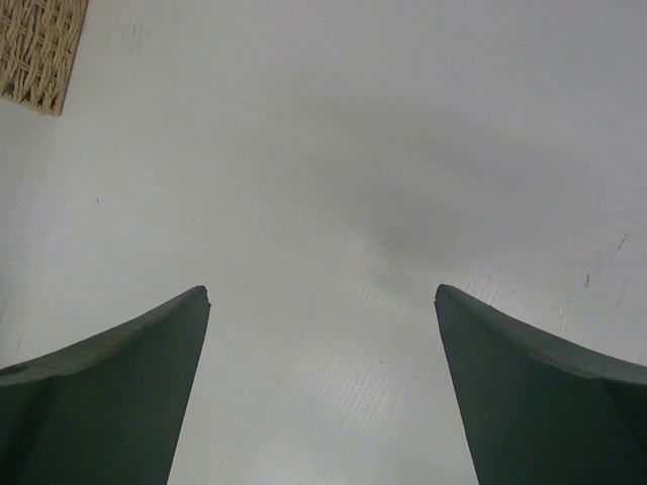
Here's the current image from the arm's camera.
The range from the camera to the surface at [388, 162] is 38.3 cm.
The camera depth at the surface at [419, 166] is 37.5 cm.
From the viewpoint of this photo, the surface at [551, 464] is 7.7 cm away.
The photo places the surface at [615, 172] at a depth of 33.3 cm.
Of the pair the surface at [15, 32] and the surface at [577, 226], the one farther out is the surface at [15, 32].
